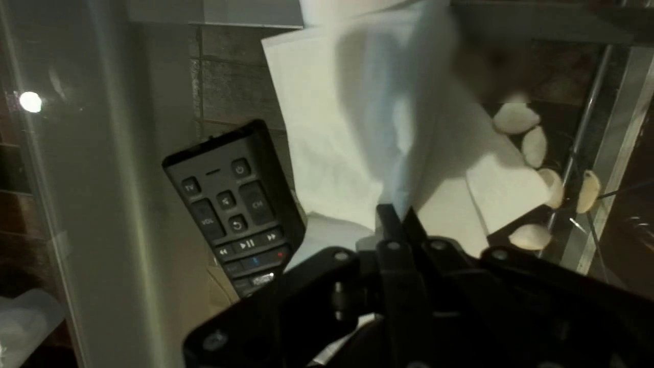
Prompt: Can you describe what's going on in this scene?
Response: A dark gripper is reaching over a glassy surface and seems to be holding or touching some crumpled white tissue or paper. A dark remote control lies to the left, and several small pale, shell-like pieces are scattered on the right. The lighting is dim, with a bright reflection near the left edge.

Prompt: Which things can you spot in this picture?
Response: Remote control, white tissue or paper, small pale pieces, dark gripper

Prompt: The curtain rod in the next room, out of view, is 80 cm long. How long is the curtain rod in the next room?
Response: 80 cm

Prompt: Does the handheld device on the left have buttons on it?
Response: Yes, it does

Prompt: If you measured the pale seeds at (535, 147) with a tape, what would you get along its longest side?
Response: 0.8 in

Prompt: For a two-finger grasp, how wide is the pale seeds at (535, 147)?
Response: 0.6 in

